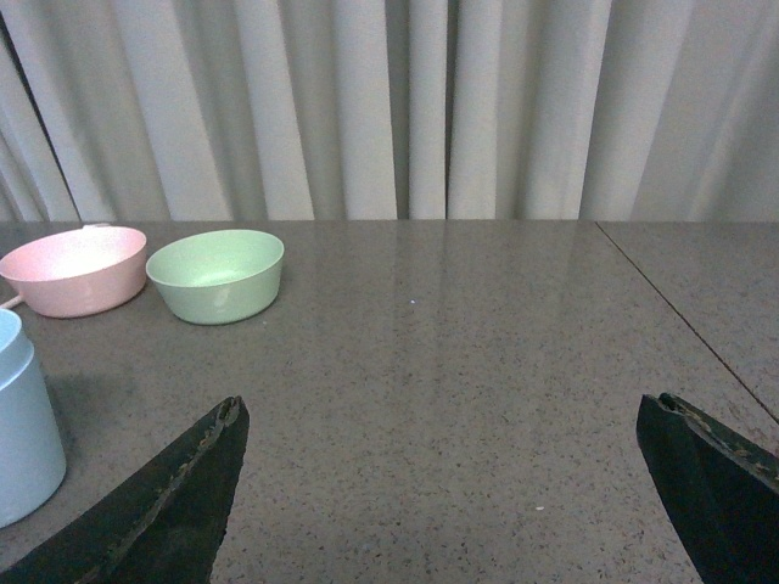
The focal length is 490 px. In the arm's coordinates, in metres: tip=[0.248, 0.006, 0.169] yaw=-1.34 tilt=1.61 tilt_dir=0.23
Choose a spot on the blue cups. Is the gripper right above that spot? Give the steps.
Blue cups: pixel (24, 420)
Going straight down, the gripper lands: below the picture
Offset right in the picture ≈ -0.193 m
Offset up in the picture ≈ 0.102 m
Picture right, in the arm's axes = (cos(yaw), sin(yaw)) = (cos(-1.34), sin(-1.34)) = (0.229, -0.973)
Picture up, in the arm's axes = (-sin(yaw), cos(yaw)) = (0.973, 0.229)
Move = offset right * picture right + offset up * picture up = -0.193 * (0.229, -0.973) + 0.102 * (0.973, 0.229) = (0.055, 0.211) m
Goal = tip + move = (0.248, 0.006) + (0.055, 0.211) = (0.303, 0.217) m
Distance to move = sqrt(0.055^2 + 0.211^2) = 0.218 m
Lined up (within 0.02 m)? 0.218 >= 0.02, so no
